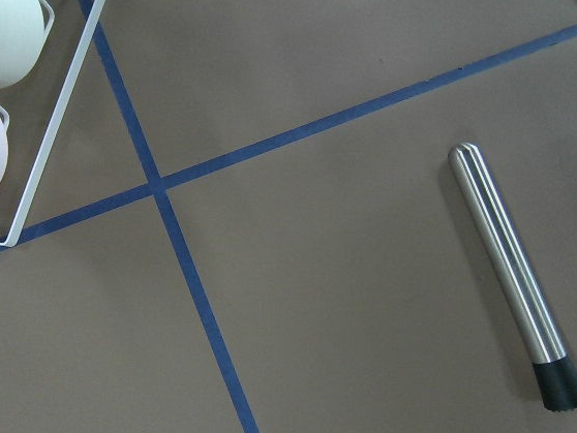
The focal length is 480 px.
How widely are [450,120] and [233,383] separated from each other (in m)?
0.268

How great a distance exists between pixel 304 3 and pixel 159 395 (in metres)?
0.326

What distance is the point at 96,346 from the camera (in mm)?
339

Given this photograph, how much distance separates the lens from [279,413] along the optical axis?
1.138 feet

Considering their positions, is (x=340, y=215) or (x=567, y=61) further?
(x=567, y=61)

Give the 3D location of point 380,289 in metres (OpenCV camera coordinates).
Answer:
(0.070, 0.056, 0.369)

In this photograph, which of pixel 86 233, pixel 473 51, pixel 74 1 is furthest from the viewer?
pixel 473 51

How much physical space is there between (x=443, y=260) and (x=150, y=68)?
0.897ft

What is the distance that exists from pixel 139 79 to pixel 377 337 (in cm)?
27.0

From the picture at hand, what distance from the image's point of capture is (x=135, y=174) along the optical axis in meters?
0.361

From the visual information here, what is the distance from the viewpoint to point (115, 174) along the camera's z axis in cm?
35.9

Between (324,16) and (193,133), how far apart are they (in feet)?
0.480

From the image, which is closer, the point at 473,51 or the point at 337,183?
the point at 337,183

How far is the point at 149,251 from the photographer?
35.3 centimetres

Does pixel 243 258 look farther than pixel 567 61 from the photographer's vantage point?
No

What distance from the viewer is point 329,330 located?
1.181ft

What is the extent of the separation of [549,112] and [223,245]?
292 mm

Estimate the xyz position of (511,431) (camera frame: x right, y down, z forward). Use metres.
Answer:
(0.168, 0.162, 0.364)

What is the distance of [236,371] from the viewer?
348 mm

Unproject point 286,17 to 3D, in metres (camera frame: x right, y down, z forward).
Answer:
(-0.001, -0.163, 0.394)

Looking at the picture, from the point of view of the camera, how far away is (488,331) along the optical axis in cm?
37.4

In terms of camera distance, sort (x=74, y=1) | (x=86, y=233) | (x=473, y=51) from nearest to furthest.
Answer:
(x=86, y=233)
(x=74, y=1)
(x=473, y=51)

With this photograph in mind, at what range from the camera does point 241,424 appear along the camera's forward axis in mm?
343
